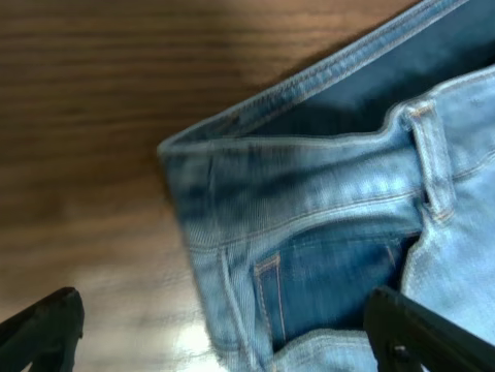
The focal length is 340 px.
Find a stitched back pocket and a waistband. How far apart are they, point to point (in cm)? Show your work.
Stitched back pocket: at (320, 274), depth: about 14.1 cm
Waistband: at (258, 186), depth: about 13.1 cm
Offset across the image: about 4.6 cm
Depth offset = 14.1 - 13.1 = 1.0 cm
Distance = sqrt(offset across the image^2 + depth offset^2) = sqrt(4.6^2 + 1.0^2) = 4.7 cm
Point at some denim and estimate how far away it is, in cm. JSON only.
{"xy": [363, 181], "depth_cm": 13.4}
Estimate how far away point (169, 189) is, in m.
0.128
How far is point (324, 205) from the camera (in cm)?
13.2
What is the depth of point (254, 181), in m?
0.131
